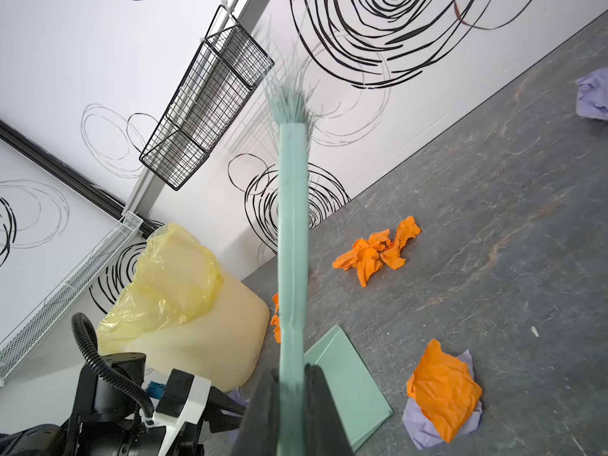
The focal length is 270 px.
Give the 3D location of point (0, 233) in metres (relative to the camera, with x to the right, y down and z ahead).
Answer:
(-0.760, 0.013, 0.637)

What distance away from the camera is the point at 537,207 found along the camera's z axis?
296 millimetres

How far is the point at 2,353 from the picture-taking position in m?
0.516

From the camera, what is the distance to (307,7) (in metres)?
0.480

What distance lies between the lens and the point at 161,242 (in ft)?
1.546

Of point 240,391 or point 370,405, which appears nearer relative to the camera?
point 370,405

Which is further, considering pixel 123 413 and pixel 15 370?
pixel 15 370

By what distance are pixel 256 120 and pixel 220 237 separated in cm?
41.5

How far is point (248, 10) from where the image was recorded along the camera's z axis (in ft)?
1.590

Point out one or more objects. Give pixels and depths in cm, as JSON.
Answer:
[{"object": "green brush", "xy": [293, 236], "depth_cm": 8.4}]

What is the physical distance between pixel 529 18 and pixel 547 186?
306mm

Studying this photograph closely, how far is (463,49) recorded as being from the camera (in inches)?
18.65

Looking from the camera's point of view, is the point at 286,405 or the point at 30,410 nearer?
the point at 286,405

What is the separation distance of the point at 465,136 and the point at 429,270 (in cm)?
24.6

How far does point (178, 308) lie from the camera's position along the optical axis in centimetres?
44.8

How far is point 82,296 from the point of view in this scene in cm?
70.8

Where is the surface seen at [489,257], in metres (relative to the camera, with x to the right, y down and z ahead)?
(0.198, 0.029, 0.302)

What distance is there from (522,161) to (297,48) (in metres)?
0.413
